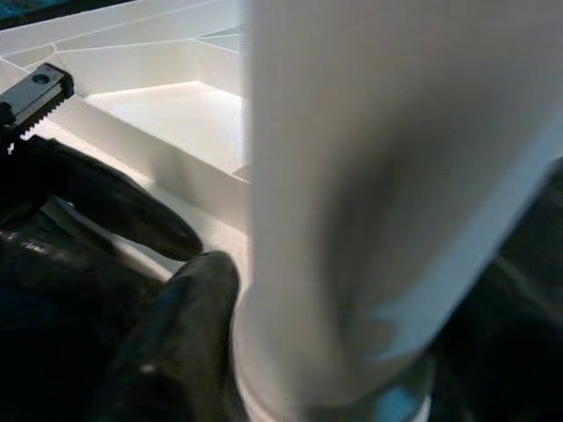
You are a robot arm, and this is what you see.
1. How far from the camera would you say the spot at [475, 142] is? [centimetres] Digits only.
7.0
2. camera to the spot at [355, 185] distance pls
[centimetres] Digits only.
8.7
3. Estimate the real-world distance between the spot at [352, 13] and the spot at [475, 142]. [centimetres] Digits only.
3.5
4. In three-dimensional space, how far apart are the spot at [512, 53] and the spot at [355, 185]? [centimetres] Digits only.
4.1
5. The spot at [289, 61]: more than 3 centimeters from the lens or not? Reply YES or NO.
YES
